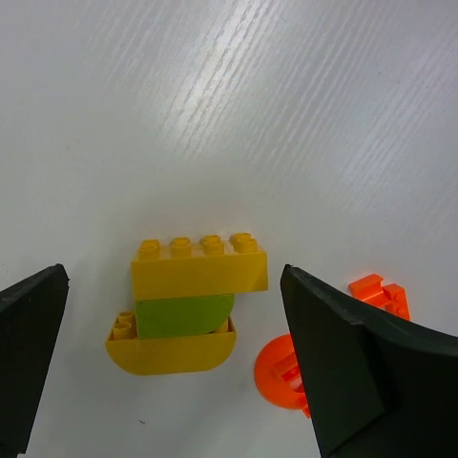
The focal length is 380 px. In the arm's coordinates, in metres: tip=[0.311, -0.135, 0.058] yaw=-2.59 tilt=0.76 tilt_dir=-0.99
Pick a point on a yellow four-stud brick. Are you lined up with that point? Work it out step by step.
Yellow four-stud brick: pixel (197, 268)
Going straight down, the gripper lands at: (175, 268)
Offset right in the picture ≈ 0.010 m
Offset up in the picture ≈ 0.000 m
Picture right, in the arm's axes = (cos(yaw), sin(yaw)) = (cos(-2.59), sin(-2.59)) = (-0.852, -0.524)
Picture up, in the arm's axes = (-sin(yaw), cos(yaw)) = (0.524, -0.852)
Move = offset right × picture right + offset up × picture up = 0.010 × (-0.852, -0.524) + 0.000 × (0.524, -0.852) = (-0.009, -0.005) m
New position = tip + move = (0.311, -0.135) + (-0.009, -0.005) = (0.302, -0.140) m
Length of the move = √((-0.009)² + (-0.005)²) = 0.010 m
Lined up (within 0.02 m)? 0.010 < 0.02, so yes
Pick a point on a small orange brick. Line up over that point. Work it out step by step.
Small orange brick: pixel (378, 294)
Going straight down, the gripper lands at: (175, 268)
Offset right in the picture ≈ 0.109 m
Offset up in the picture ≈ -0.024 m
Picture right, in the arm's axes = (cos(yaw), sin(yaw)) = (cos(-2.59), sin(-2.59)) = (-0.852, -0.524)
Picture up, in the arm's axes = (-sin(yaw), cos(yaw)) = (0.524, -0.852)
Move = offset right × picture right + offset up × picture up = 0.109 × (-0.852, -0.524) + (-0.024) × (0.524, -0.852) = (-0.105, -0.037) m
New position = tip + move = (0.311, -0.135) + (-0.105, -0.037) = (0.206, -0.172) m
Length of the move = √((-0.105)² + (-0.037)²) = 0.111 m
Lined up before the move (within 0.02 m)? 0.111 ≥ 0.02, so no
